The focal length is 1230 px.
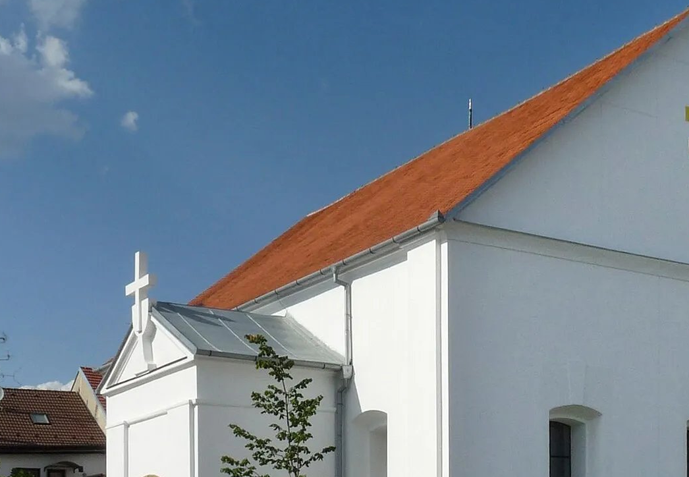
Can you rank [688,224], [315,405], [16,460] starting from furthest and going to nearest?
[16,460]
[688,224]
[315,405]

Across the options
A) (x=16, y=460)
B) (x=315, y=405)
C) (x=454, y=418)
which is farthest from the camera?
(x=16, y=460)

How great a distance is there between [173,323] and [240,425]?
2.11 metres

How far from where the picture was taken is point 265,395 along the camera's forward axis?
15039 mm

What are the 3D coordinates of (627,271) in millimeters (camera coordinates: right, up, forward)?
(4699, -536, 20179)

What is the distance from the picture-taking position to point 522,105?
24.6 metres

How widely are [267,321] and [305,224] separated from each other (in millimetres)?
8630

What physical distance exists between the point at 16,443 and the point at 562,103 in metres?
34.4

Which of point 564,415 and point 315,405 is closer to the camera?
point 315,405

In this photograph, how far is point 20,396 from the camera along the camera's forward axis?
53591 mm

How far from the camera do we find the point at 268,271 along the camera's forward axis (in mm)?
26043

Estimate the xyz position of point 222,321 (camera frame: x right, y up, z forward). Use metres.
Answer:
(-2.12, -1.44, 21.59)

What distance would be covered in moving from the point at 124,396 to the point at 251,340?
790cm

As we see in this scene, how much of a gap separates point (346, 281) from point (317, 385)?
1.85m

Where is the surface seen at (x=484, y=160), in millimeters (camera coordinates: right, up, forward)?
(2373, 1323, 20822)

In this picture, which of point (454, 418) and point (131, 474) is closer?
point (454, 418)

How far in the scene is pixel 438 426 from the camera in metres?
17.9

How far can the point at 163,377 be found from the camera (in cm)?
2071

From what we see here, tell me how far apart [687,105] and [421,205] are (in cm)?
521

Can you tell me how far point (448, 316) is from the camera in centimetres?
1806

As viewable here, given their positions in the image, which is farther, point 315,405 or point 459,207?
point 459,207

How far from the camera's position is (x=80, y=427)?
52.3 meters

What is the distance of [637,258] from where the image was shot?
20.2 m
